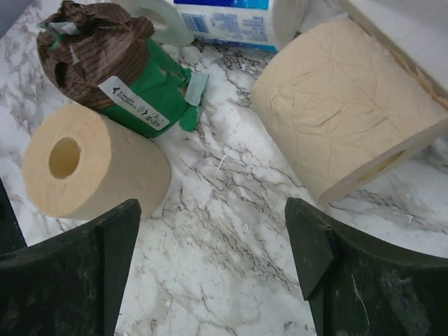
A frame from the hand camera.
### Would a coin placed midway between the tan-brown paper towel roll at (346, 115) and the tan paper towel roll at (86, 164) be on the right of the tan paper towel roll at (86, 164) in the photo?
yes

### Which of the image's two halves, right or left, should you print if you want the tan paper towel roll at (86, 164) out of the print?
right

